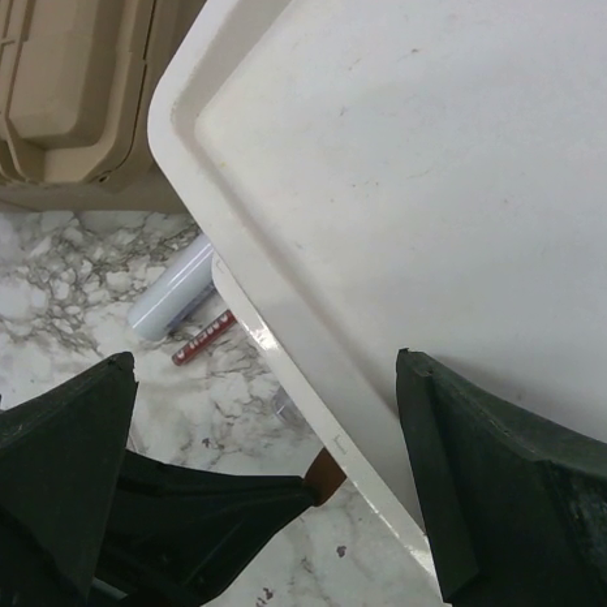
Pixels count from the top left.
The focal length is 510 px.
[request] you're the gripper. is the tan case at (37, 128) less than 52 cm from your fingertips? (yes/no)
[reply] Yes
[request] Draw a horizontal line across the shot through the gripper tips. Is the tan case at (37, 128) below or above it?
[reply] Above
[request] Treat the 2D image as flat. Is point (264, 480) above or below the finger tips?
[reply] Below
